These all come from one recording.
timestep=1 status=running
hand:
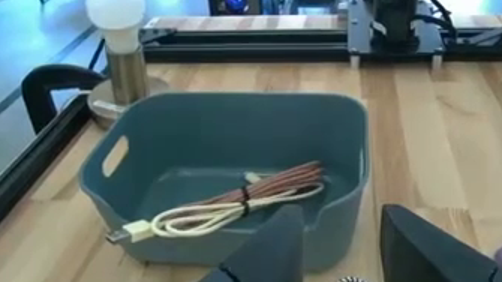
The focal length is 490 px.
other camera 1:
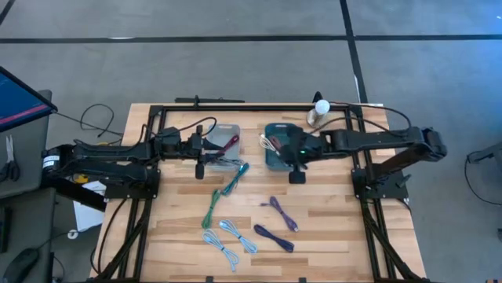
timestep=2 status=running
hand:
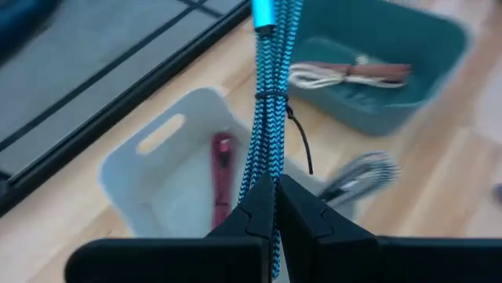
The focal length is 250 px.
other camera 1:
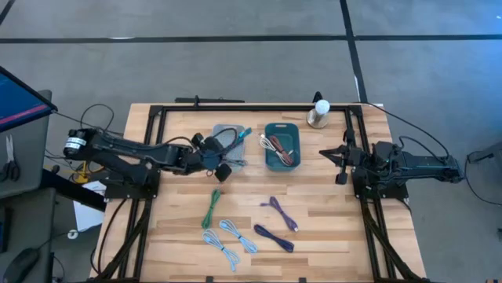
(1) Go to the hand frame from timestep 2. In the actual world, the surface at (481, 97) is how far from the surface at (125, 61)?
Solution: About 1.791 m.
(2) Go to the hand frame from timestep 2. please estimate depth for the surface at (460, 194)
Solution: About 0.259 m from the camera.
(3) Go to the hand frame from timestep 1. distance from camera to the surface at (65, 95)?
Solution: Looks like 0.628 m.
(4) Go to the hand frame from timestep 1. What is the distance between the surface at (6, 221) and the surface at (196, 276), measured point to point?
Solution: Looks like 0.196 m.
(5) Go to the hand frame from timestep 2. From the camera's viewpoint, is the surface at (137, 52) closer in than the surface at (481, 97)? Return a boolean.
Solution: False
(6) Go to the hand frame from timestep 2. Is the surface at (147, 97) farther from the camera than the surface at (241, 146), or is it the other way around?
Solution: The surface at (147, 97) sits farther back.
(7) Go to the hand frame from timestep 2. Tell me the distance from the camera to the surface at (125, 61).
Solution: 1.636 m from the camera.
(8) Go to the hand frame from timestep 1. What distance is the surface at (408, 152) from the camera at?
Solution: Estimated at 0.472 m.
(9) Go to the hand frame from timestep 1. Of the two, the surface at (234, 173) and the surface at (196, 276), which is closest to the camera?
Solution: It's the surface at (196, 276).
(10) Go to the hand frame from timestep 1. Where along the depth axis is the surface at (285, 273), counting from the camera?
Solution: 0.073 m or so.
